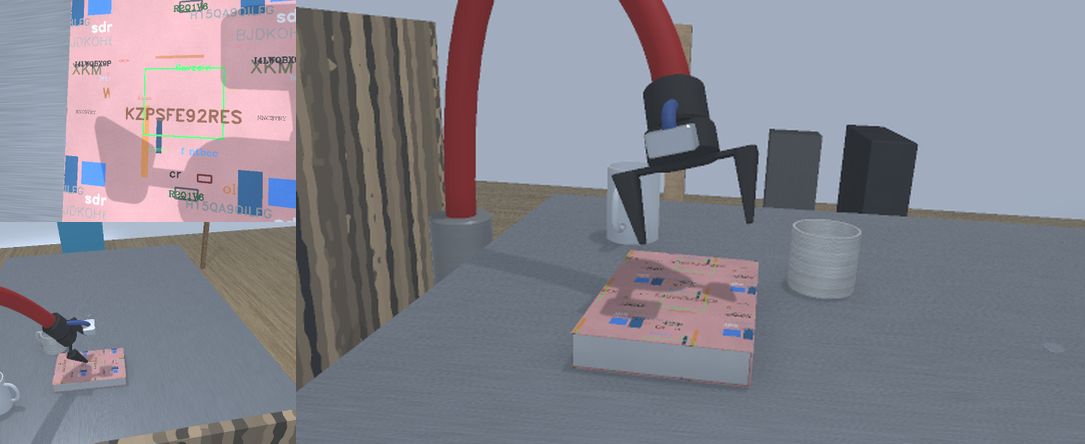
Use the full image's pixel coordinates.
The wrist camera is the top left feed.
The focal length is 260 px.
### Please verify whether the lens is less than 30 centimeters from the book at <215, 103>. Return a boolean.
true

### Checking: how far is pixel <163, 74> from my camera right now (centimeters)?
14.9

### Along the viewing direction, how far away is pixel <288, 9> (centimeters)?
13.4

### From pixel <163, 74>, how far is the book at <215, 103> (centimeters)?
3.2

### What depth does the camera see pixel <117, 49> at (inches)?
6.1

